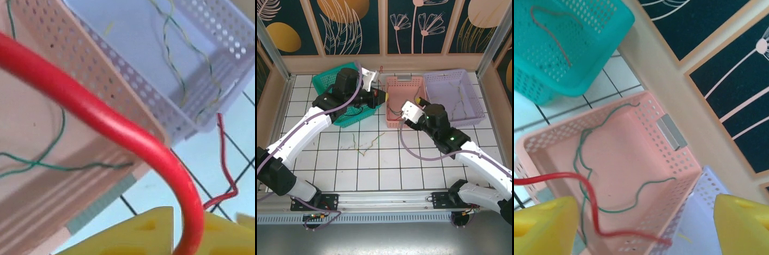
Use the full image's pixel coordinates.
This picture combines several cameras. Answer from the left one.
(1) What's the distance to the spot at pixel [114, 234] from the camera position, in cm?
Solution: The depth is 8.0 centimetres.
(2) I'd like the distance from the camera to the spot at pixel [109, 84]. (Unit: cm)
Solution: It's roughly 41.9 centimetres from the lens.
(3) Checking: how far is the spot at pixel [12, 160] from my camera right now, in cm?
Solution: Around 40.2 centimetres.
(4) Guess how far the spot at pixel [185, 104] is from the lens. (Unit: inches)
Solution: 20.9 inches from the camera.
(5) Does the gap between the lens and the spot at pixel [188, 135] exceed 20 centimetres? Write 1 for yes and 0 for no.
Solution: 1
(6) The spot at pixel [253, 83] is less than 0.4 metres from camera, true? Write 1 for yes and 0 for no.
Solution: 0
